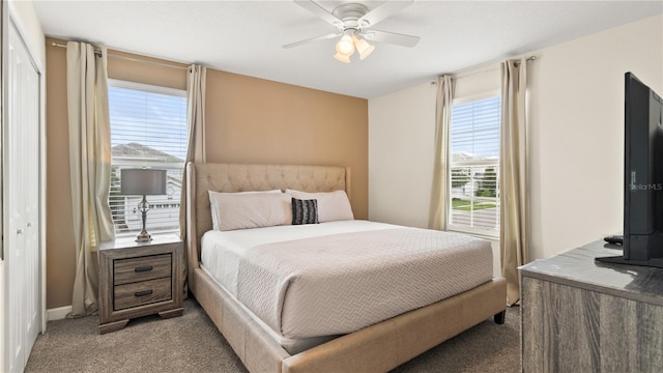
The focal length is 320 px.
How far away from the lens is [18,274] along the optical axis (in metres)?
1.95

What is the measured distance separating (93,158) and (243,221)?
1482 millimetres

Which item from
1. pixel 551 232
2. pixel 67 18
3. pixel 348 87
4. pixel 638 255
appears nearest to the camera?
pixel 638 255

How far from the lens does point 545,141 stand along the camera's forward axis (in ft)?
10.2

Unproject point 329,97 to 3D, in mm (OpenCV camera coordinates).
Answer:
(-22, -1278, 4637)

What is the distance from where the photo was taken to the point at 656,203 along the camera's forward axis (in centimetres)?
111

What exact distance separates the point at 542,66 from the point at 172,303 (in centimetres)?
414

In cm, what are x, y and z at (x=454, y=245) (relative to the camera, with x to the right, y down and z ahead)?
(92, 44, 242)

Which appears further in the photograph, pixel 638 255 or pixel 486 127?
pixel 486 127

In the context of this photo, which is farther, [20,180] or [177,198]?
[177,198]

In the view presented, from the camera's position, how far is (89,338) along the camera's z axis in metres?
2.53

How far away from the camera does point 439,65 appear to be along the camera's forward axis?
3576 mm

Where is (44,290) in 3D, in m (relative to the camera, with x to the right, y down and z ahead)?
(-2.40, 0.87, 2.69)

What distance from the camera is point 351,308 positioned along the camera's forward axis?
69.7 inches

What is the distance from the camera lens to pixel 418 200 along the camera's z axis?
431cm

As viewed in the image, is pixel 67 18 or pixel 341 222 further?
pixel 341 222

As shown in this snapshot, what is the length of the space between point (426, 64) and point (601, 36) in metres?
1.49

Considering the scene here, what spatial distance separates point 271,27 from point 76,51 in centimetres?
183

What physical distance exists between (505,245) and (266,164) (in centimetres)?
283

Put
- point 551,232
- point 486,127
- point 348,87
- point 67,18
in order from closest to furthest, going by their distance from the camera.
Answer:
point 67,18 → point 551,232 → point 486,127 → point 348,87

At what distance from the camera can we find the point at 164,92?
135 inches

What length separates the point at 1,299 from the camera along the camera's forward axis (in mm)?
1552

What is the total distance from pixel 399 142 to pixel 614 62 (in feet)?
7.81
